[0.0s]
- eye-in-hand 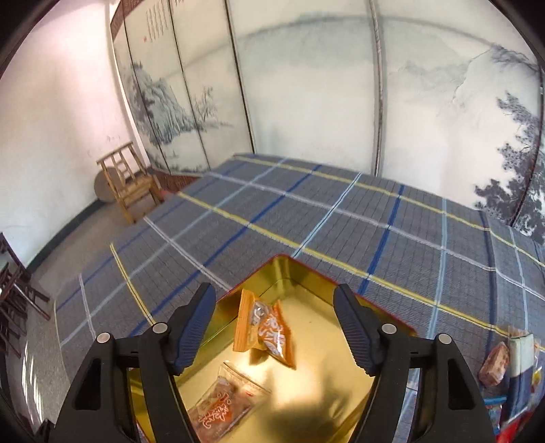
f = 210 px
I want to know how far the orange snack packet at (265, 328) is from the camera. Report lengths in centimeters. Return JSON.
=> {"result_cm": 18.0}
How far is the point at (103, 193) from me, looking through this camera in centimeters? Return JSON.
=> {"result_cm": 202.1}
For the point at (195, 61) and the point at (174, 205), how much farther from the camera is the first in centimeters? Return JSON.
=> {"result_cm": 25.2}
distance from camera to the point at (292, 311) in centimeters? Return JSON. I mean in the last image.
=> {"result_cm": 22.9}
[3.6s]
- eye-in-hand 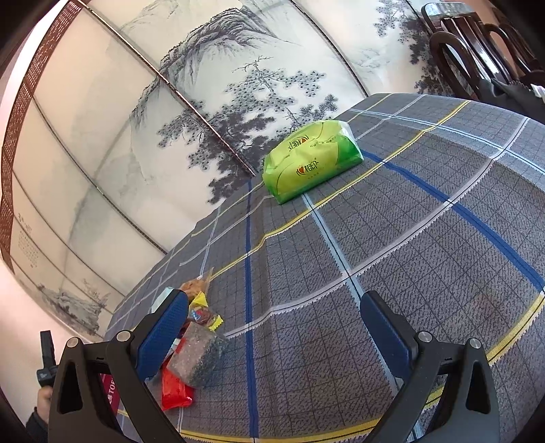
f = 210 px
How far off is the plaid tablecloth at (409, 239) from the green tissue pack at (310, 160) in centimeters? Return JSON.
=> {"result_cm": 16.2}
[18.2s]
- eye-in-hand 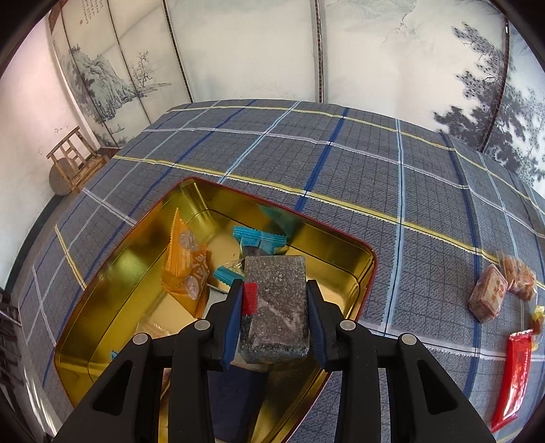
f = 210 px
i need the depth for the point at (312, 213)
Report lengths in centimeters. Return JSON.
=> {"result_cm": 20.3}
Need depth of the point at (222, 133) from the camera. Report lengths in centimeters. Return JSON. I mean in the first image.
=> {"result_cm": 91.3}
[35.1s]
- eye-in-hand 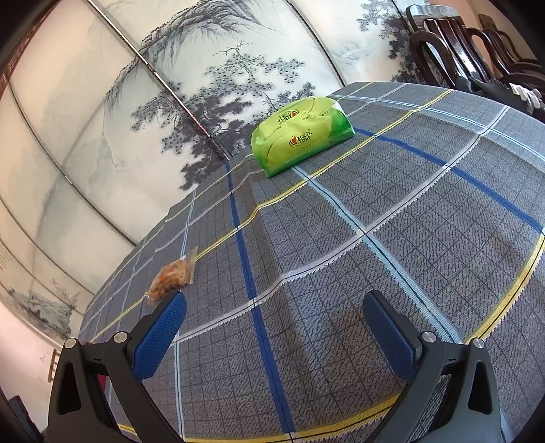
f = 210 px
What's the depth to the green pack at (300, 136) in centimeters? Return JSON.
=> {"result_cm": 24.4}
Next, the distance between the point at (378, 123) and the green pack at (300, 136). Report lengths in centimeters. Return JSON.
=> {"result_cm": 11.4}
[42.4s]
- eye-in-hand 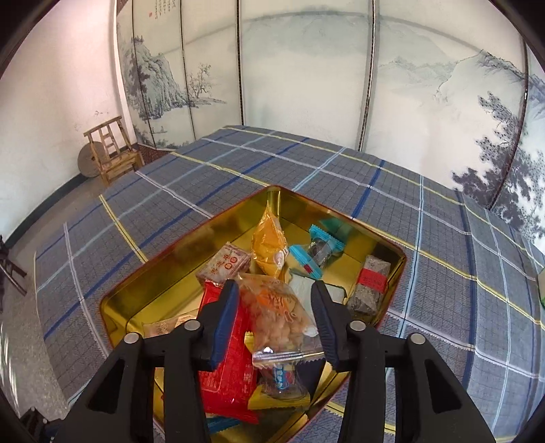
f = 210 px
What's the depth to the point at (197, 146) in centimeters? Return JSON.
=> {"result_cm": 50.3}
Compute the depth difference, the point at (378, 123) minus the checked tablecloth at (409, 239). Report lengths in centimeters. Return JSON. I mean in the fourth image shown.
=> {"result_cm": 11.3}
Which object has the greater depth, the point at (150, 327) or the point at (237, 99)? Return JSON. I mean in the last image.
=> {"result": "point at (237, 99)"}
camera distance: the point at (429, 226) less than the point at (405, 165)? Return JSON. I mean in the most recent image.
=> {"result": true}
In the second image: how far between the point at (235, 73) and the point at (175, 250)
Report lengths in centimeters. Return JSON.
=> {"result_cm": 55.9}
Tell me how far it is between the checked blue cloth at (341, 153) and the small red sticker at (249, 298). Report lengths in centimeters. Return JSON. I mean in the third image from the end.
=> {"result_cm": 22.9}
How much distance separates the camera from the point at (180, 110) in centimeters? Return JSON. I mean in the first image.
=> {"result_cm": 102.2}
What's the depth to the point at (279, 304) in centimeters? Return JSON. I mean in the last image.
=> {"result_cm": 14.8}
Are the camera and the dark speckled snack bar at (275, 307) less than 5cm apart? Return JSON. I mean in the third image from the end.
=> {"result": false}
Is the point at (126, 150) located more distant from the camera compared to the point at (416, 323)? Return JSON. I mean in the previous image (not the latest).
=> {"result": true}
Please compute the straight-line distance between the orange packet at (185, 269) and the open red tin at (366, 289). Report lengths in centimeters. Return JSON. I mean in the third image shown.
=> {"result_cm": 11.7}
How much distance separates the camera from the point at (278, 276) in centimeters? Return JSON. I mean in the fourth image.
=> {"result_cm": 16.1}
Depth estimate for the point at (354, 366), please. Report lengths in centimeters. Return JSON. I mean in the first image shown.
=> {"result_cm": 16.8}
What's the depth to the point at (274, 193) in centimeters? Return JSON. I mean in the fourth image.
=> {"result_cm": 25.3}
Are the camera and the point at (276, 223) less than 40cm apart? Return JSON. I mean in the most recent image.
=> {"result": true}
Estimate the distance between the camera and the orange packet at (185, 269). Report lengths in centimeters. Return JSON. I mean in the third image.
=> {"result_cm": 13.5}
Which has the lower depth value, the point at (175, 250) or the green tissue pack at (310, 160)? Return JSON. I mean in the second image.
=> {"result": "green tissue pack at (310, 160)"}
